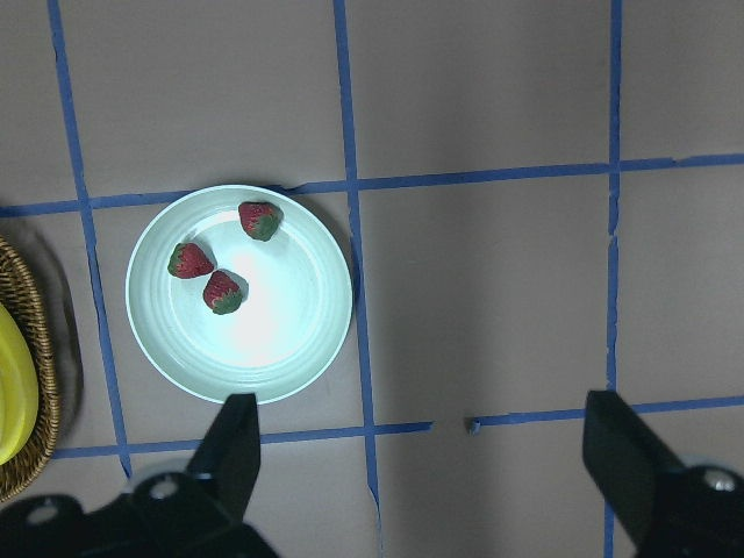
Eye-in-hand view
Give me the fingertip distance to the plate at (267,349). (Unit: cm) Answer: 36.3 cm
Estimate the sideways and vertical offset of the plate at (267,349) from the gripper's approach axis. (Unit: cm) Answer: 12.4 cm to the left; 9.8 cm down
